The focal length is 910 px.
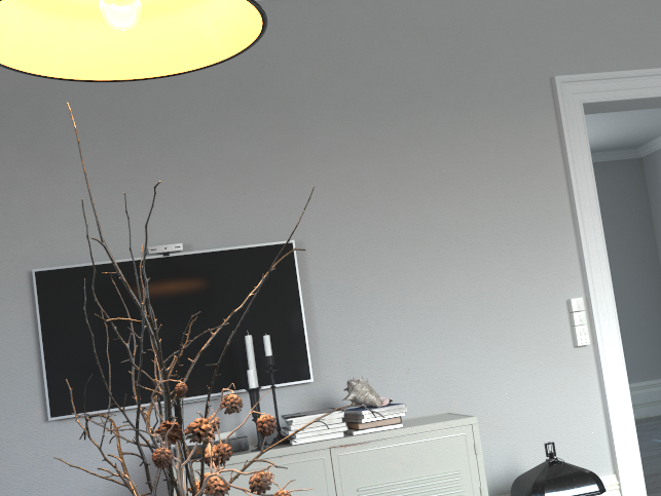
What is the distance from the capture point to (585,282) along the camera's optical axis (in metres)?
4.12

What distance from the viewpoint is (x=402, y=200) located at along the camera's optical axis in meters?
4.05

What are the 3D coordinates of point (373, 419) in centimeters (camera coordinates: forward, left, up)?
(343, -16, -65)

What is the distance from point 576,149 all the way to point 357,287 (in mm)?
1223

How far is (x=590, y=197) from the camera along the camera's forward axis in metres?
4.17

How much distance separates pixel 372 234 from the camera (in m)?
4.01

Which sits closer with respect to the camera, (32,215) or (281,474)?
(281,474)

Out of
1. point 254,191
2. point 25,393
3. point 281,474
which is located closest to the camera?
point 281,474

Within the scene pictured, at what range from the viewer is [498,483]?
3.94 m

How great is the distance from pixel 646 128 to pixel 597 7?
14.3 ft

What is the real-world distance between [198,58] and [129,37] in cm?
14

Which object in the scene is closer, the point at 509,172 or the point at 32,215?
the point at 32,215

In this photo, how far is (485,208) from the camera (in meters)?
4.10

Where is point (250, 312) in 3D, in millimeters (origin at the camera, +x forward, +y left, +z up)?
(3839, 334, -272)

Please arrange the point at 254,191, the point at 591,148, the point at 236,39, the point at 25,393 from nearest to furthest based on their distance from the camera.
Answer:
1. the point at 236,39
2. the point at 25,393
3. the point at 254,191
4. the point at 591,148

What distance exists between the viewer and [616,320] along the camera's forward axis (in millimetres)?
4115

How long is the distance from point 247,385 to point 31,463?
894 millimetres

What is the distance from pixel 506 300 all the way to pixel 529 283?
0.45ft

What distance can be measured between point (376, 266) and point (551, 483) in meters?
1.18

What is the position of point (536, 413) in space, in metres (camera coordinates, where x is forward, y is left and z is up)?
(4.01, -0.92, -0.74)

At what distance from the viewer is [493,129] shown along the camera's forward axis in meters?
4.16

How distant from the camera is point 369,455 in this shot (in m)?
3.35

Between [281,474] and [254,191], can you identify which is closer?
[281,474]
